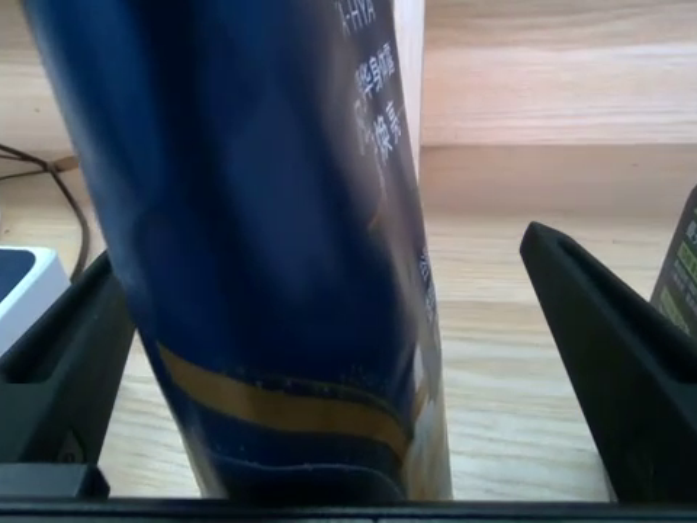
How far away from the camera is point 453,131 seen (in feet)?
1.394

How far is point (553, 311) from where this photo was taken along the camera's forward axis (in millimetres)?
111

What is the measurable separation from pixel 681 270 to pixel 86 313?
0.135 m

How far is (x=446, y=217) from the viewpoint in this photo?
312 mm

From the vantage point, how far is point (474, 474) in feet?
0.543

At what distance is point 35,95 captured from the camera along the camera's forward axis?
1.539 ft

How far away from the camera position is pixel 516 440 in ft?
0.576

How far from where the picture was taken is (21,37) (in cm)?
43.5

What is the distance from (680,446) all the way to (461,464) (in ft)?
0.346

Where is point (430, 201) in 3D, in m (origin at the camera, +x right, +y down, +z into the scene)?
(0.055, -0.041, 0.333)

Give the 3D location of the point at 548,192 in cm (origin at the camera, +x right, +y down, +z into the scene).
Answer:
(13.3, -4.6, 33.2)

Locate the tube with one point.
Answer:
[265, 218]

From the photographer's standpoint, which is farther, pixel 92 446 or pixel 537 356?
pixel 537 356

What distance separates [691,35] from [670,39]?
0.040 feet

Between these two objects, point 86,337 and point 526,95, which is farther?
point 526,95

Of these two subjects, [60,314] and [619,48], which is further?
[619,48]

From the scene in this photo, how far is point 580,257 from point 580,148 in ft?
1.076

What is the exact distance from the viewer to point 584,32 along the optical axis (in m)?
0.368
